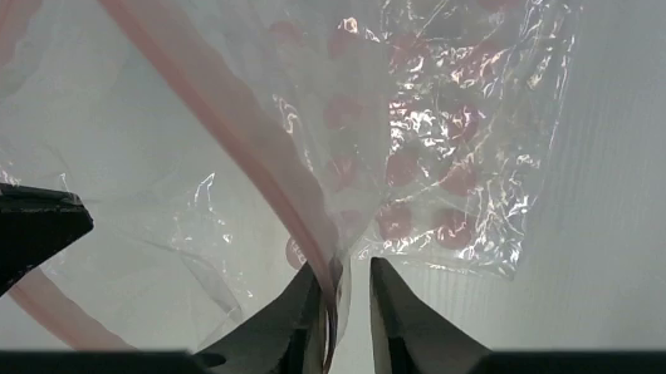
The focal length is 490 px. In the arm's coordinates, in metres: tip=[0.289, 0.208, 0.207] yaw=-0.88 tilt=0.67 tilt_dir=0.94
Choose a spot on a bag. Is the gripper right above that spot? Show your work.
Bag: pixel (449, 111)
Spot straight below the gripper: (405, 170)
Offset right in the image ≈ 0.028 m
Offset up in the image ≈ 0.039 m
Image right, in the arm's axes = (cos(yaw), sin(yaw)) = (cos(-0.88), sin(-0.88)) = (0.637, -0.771)
Image up, in the arm's axes = (-sin(yaw), cos(yaw)) = (0.771, 0.637)
Move = offset right × image right + offset up × image up = 0.028 × (0.637, -0.771) + 0.039 × (0.771, 0.637) = (0.048, 0.003) m
Target = tip + move = (0.289, 0.208) + (0.048, 0.003) = (0.337, 0.211) m
Length of the move = √(0.048² + 0.003²) = 0.048 m
Lined up (within 0.02 m)? 0.048 ≥ 0.02, so no
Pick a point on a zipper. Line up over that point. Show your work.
Zipper: pixel (199, 73)
Spot straight below the gripper: (405, 170)
Offset right in the image ≈ -0.143 m
Offset up in the image ≈ 0.066 m
Image right, in the arm's axes = (cos(yaw), sin(yaw)) = (cos(-0.88), sin(-0.88)) = (0.637, -0.771)
Image up, in the arm's axes = (-sin(yaw), cos(yaw)) = (0.771, 0.637)
Move = offset right × image right + offset up × image up = -0.143 × (0.637, -0.771) + 0.066 × (0.771, 0.637) = (-0.040, 0.152) m
Target = tip + move = (0.289, 0.208) + (-0.040, 0.152) = (0.249, 0.360) m
Length of the move = √((-0.040)² + 0.152²) = 0.157 m
Lined up to begin with (within 0.02 m)? 0.157 ≥ 0.02, so no
